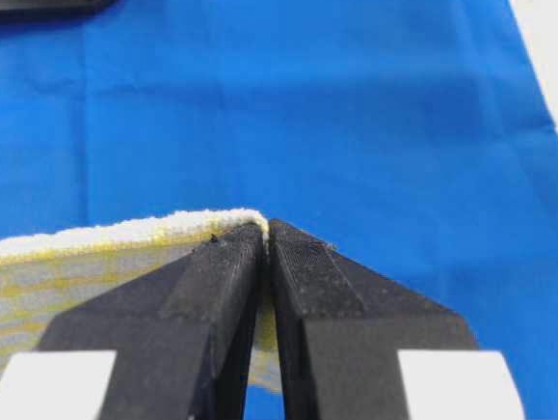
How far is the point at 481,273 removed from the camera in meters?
0.348

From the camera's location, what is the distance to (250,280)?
0.433 ft

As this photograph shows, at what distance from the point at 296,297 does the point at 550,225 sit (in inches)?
12.19

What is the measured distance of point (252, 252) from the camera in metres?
0.135

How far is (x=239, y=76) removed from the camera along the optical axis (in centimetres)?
40.1

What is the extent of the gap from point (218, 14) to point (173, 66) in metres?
0.055

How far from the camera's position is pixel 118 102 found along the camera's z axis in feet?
1.260

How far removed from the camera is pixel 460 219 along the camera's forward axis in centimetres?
36.6

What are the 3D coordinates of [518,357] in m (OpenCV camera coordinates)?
(0.126, 0.077, 0.324)

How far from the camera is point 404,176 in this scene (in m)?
0.378

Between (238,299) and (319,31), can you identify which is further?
(319,31)

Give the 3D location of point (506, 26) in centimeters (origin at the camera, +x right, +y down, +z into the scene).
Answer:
(16.2, -13.1, 44.2)

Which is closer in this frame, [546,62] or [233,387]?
[233,387]

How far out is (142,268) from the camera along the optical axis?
0.151 m

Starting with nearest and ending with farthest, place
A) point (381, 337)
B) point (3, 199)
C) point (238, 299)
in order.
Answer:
point (381, 337) → point (238, 299) → point (3, 199)

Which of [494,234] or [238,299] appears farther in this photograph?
[494,234]

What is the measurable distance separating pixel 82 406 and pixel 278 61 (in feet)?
1.175

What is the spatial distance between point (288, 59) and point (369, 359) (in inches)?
13.60

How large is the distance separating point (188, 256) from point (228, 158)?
9.81 inches

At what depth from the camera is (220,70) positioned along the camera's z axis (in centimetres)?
40.2

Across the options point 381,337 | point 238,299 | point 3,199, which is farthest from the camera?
point 3,199

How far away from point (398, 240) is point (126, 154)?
0.552 ft

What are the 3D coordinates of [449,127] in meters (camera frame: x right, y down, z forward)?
(0.109, -0.053, 0.397)
